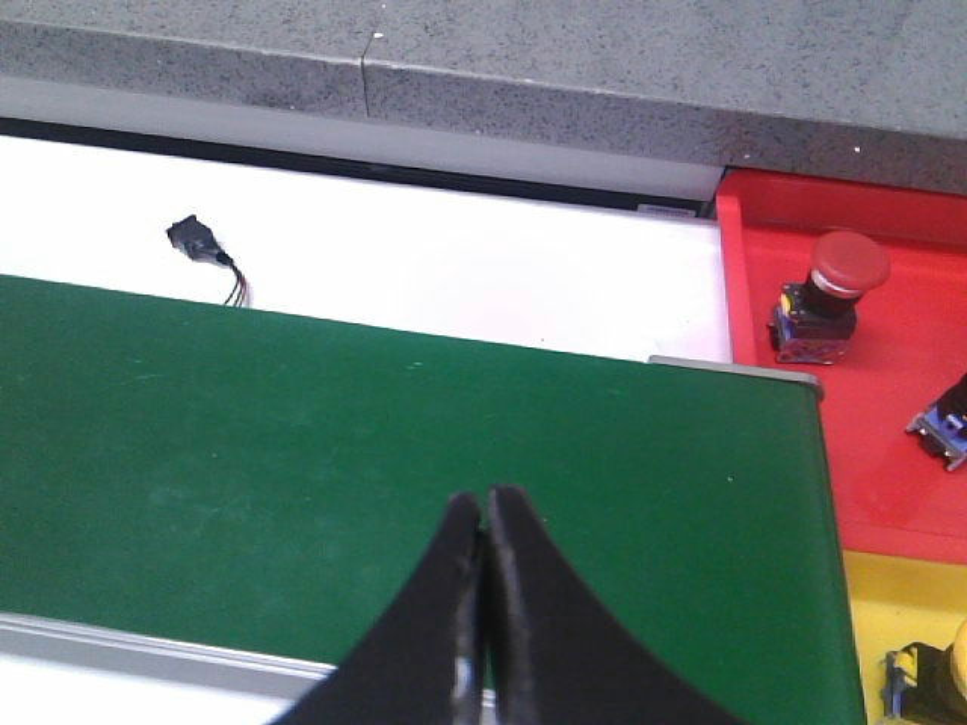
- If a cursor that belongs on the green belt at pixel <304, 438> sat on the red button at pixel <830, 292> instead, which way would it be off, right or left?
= right
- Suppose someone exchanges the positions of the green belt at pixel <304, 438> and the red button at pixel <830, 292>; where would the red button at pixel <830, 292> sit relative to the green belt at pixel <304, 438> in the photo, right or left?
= left
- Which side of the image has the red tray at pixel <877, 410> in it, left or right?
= right
